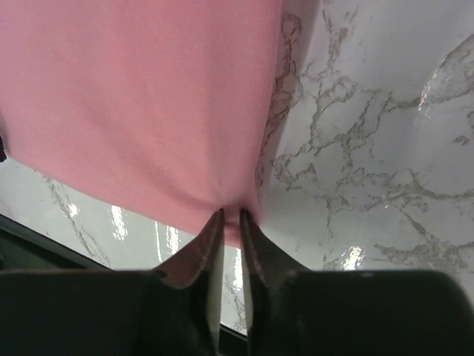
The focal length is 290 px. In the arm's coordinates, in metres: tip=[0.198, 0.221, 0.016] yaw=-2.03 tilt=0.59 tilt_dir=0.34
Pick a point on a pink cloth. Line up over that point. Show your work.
Pink cloth: at (135, 100)
Where the gripper would land: (234, 216)
Gap right in the picture ≈ -0.053 m
Gap up in the picture ≈ 0.057 m
Picture right, in the arm's axes = (cos(yaw), sin(yaw)) = (cos(-2.03), sin(-2.03)) = (-0.443, -0.896)
Picture up, in the arm's axes = (-sin(yaw), cos(yaw)) = (0.896, -0.443)
Move = gap right · picture right + gap up · picture up = -0.053 · (-0.443, -0.896) + 0.057 · (0.896, -0.443) = (0.075, 0.022) m
New position = tip + move = (0.198, 0.221) + (0.075, 0.022) = (0.273, 0.243) m
Length of the move = √(0.075² + 0.022²) = 0.078 m
Lined up before moving (within 0.02 m)? 0.078 ≥ 0.02, so no
